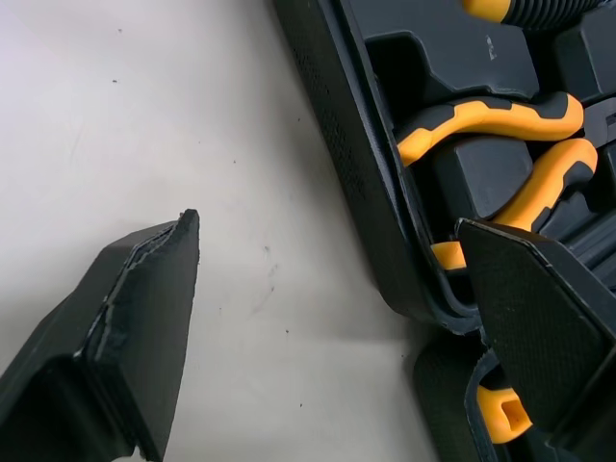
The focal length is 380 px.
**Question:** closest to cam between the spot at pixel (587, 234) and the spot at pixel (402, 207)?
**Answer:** The spot at pixel (402, 207).

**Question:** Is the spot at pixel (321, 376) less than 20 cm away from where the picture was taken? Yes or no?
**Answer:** Yes.

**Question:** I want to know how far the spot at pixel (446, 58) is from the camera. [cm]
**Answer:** Roughly 10.9 cm.

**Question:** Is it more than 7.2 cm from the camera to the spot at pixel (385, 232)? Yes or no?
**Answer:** Yes.

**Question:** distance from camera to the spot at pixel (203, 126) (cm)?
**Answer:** Roughly 10.3 cm.

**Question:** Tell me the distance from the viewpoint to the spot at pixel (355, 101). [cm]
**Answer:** Roughly 9.6 cm.

